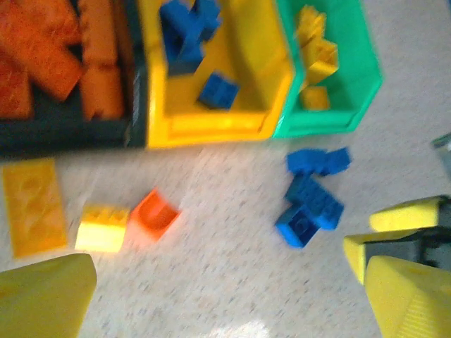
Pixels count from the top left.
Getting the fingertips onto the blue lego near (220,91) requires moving one centimetre to the left, two centimetres up and twenty centimetres forward.
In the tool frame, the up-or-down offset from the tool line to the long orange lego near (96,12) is nine centimetres up.
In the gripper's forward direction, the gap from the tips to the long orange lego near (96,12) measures nineteen centimetres.
